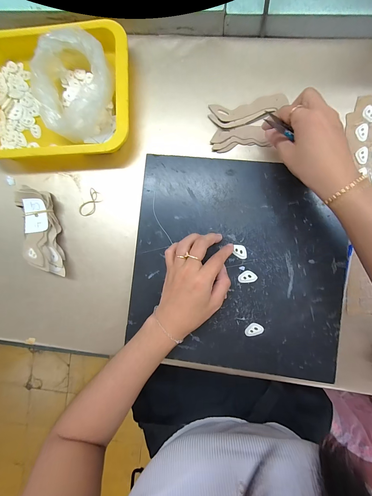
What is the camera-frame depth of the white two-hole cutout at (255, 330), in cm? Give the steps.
Edge pixels: (244, 330), (264, 330)
Actual size across the view ≈ 2.8 cm
Apparent size = 264 - 244 = 20 px
Focal length ≈ 220 px
Distance = focal length * actual size / apparent size = 220 * 2.8 / 20 = 30.8 cm
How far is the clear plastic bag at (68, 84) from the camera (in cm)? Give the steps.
Edge pixels: (72, 26), (73, 142)
Actual size across the view ≈ 17.9 cm
Apparent size = sqrt((73 - 72)^2 + (142 - 26)^2) = 116 px
Distance = focal length * actual size / apparent size = 220 * 17.9 / 116 = 33.9 cm
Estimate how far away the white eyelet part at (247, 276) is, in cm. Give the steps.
Edge pixels: (237, 278), (257, 277)
Actual size across the view ≈ 2.9 cm
Apparent size = sqrt((257 - 237)^2 + (278 - 277)^2) = 20 px
Distance = focal length * actual size / apparent size = 220 * 2.9 / 20 = 31.9 cm
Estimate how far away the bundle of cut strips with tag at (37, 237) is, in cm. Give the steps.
Edge pixels: (34, 189), (47, 272)
Actual size across the view ≈ 13.3 cm
Apparent size = sqrt((47 - 34)^2 + (272 - 189)^2) = 84 px
Distance = focal length * actual size / apparent size = 220 * 13.3 / 84 = 34.8 cm
